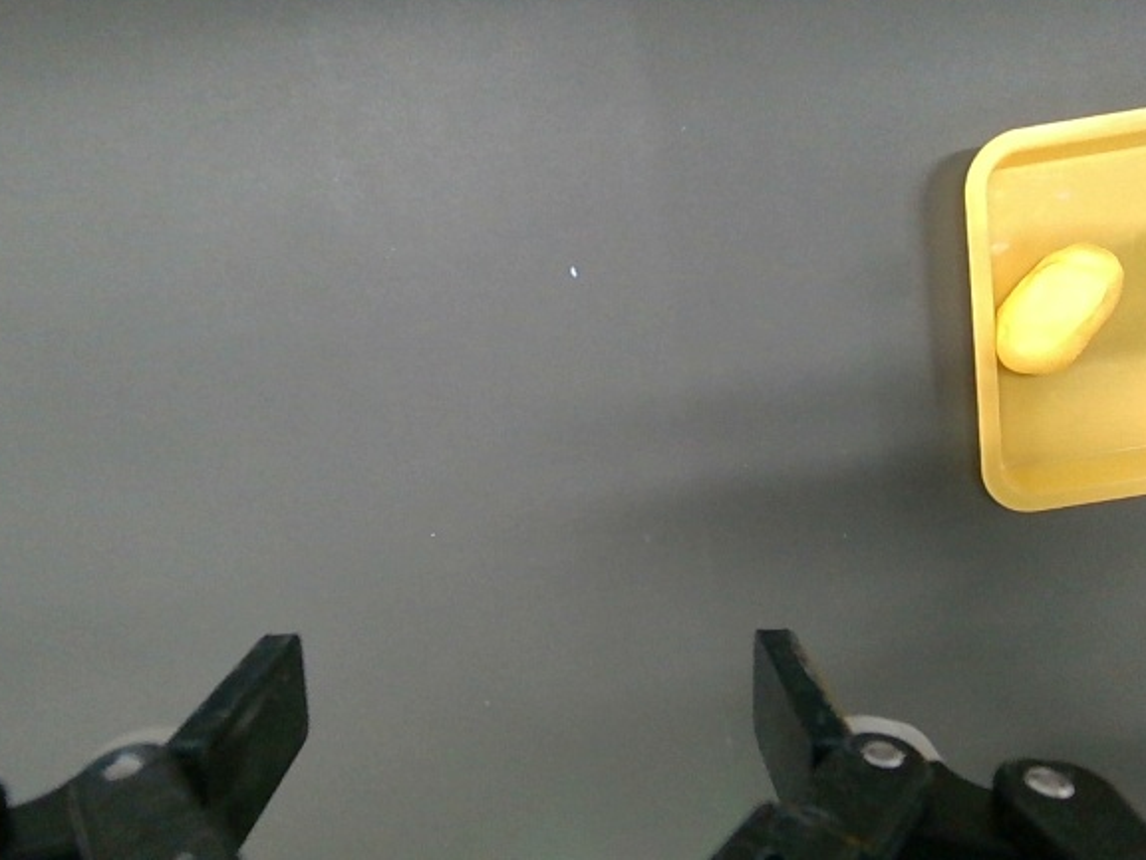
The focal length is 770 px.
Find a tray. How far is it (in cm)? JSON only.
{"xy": [1111, 428], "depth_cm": 55.1}
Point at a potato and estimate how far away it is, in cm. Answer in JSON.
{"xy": [1065, 298], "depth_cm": 48.2}
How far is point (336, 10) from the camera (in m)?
0.504
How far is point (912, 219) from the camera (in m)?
0.530
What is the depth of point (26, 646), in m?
0.589
